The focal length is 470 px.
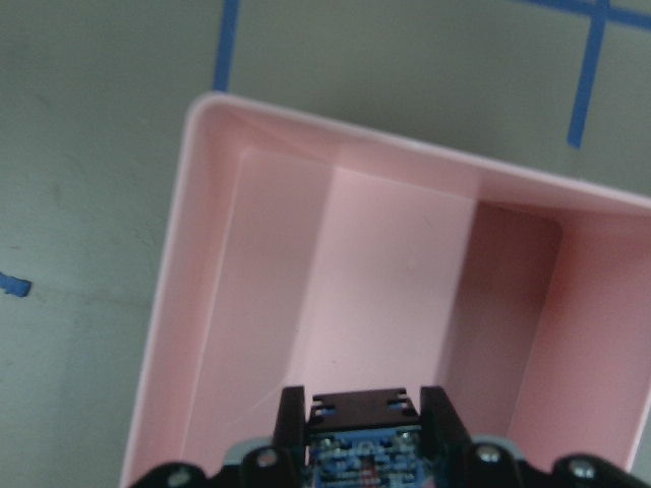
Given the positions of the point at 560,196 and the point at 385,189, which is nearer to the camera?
the point at 560,196

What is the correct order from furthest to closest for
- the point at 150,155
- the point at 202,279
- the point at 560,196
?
the point at 150,155 > the point at 202,279 > the point at 560,196

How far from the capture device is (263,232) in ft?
0.99

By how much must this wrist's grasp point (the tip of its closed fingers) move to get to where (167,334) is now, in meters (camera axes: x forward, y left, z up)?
(0.068, 0.089, 0.015)

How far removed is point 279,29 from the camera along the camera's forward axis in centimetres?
29.6

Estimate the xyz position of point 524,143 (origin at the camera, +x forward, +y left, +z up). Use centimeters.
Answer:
(30.6, -12.8, 6.6)

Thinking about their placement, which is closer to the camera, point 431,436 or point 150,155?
point 431,436

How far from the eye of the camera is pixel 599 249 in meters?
0.28

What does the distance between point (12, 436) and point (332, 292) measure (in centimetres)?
23.6

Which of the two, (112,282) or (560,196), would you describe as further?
(112,282)

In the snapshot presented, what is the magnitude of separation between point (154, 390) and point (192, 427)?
0.330 feet

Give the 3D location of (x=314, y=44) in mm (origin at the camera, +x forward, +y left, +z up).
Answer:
(297, 8, 127)

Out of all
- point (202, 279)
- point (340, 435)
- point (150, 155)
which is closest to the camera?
point (340, 435)

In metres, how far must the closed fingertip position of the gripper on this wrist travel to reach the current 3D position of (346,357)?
0.15

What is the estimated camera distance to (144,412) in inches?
8.64

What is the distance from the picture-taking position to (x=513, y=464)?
0.11 meters

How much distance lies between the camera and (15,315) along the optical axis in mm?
308

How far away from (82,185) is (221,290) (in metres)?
0.11

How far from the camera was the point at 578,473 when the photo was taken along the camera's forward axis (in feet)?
0.33

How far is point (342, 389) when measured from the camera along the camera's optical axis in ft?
1.03

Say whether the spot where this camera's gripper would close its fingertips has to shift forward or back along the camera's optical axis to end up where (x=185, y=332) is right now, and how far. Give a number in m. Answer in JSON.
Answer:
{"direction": "forward", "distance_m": 0.102}

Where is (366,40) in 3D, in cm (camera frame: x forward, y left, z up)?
(29.7, -2.5, 13.0)

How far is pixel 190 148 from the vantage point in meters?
0.20

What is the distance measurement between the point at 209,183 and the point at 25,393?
0.663 ft

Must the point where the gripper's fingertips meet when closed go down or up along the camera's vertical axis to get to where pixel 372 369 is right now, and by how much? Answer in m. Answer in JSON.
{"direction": "down", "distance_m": 0.025}

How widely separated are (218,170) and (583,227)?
22.6 centimetres

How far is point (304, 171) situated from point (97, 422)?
0.22 m
